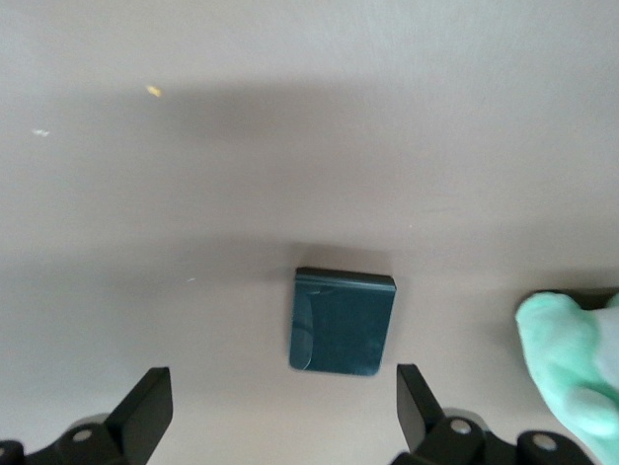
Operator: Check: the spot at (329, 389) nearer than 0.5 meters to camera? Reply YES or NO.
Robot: YES
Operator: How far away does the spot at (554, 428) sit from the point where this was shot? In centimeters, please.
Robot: approximately 32.2 centimeters
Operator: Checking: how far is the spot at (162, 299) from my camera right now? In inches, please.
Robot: approximately 11.4 inches
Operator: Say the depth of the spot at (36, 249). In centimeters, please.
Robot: approximately 27.7 centimeters
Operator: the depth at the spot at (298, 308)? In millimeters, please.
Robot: approximately 272 millimeters
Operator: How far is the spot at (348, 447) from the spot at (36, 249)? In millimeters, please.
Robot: approximately 306 millimeters
